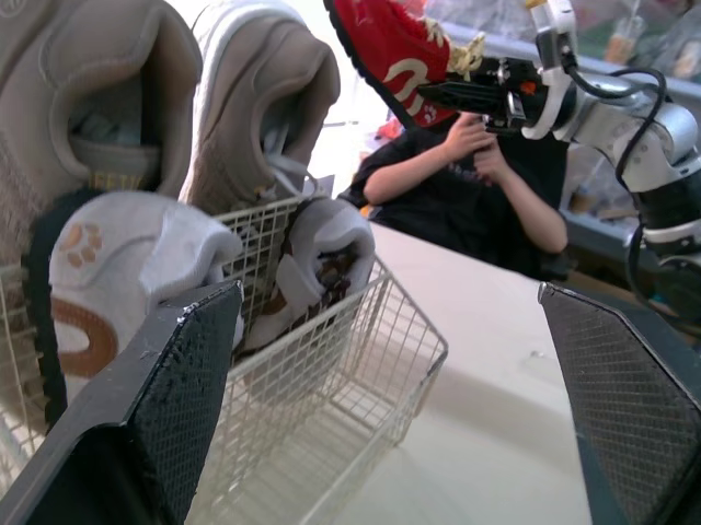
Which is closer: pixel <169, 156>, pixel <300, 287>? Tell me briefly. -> For pixel <169, 156> versus pixel <300, 287>, closer to the camera is pixel <169, 156>.
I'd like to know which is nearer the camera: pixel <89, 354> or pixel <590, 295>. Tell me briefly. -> Measured from the camera, the closer of pixel <89, 354> and pixel <590, 295> is pixel <590, 295>.
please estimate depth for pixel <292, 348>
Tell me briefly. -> In this image, the depth of pixel <292, 348> is roughly 25.9 cm.
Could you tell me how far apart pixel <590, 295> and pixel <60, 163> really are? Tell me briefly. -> The segment joining pixel <590, 295> and pixel <60, 163> has a length of 18.9 cm.
